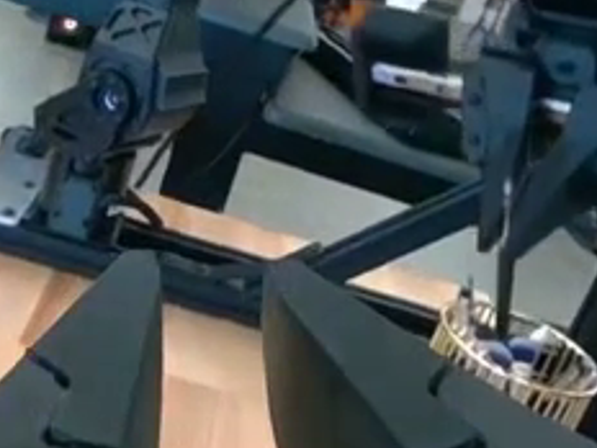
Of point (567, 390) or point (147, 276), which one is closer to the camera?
point (147, 276)

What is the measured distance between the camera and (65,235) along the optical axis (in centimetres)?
54.2

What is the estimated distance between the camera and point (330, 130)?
2.853ft

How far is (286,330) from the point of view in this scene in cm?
9.3

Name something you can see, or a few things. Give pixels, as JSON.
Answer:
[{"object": "small gold wire cup", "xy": [521, 359]}]

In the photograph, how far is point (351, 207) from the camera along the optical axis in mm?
907

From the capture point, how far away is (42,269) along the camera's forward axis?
0.539 meters

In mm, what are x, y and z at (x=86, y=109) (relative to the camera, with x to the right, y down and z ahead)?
(-133, -71, 505)

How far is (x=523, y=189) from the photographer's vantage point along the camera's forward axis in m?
0.351

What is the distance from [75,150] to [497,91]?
0.891 feet

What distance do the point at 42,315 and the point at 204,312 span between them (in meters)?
0.116

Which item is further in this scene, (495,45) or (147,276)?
(495,45)

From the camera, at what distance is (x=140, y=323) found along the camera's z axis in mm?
84

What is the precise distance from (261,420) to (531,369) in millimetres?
147

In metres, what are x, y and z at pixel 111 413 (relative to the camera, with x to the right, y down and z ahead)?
(-0.015, 0.015, 0.066)

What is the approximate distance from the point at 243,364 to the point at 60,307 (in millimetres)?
118

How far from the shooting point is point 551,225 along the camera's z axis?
0.353 meters
